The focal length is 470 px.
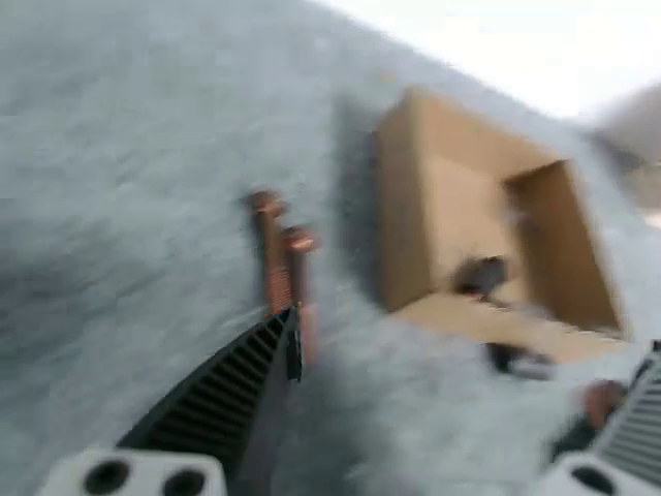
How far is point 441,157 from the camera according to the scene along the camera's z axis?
0.379m

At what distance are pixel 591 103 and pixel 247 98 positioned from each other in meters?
0.428

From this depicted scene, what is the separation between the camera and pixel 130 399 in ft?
0.627

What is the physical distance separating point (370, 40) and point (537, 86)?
0.202 meters

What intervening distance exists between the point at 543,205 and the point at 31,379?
365 millimetres

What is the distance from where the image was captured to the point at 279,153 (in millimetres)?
314

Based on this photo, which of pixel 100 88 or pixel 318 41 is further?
pixel 318 41

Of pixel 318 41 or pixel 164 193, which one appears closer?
pixel 164 193

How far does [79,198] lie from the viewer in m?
0.227

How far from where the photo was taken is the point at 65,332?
19.2 centimetres

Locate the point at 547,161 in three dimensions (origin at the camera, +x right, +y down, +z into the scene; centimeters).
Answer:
(17.9, -7.2, 38.7)

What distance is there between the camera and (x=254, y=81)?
345 millimetres

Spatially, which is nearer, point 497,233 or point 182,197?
point 182,197

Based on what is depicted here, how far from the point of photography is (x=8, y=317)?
0.185m

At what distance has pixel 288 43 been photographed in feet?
1.284

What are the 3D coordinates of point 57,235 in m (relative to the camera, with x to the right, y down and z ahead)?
(-0.124, -0.006, 0.212)

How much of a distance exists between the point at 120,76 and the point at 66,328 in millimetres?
167

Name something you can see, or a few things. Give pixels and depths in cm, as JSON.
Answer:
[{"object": "loose black sleeve", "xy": [516, 360], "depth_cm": 29.6}, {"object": "cardboard box", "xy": [413, 207], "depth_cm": 27.4}]
